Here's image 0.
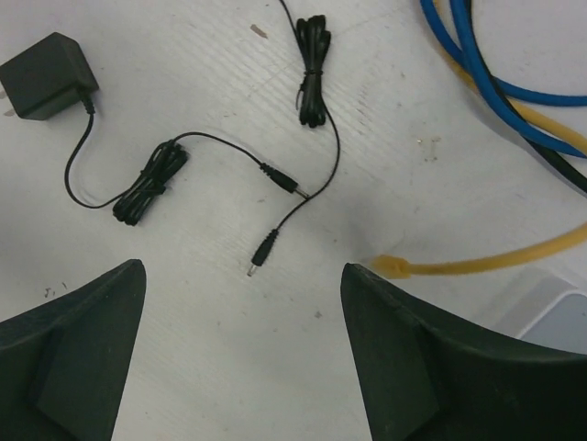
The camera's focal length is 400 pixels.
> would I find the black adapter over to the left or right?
left
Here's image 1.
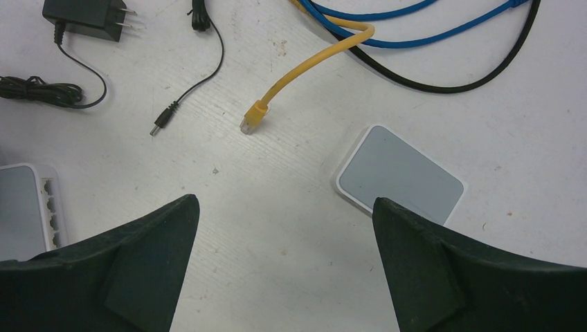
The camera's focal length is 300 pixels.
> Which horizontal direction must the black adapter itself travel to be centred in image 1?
right
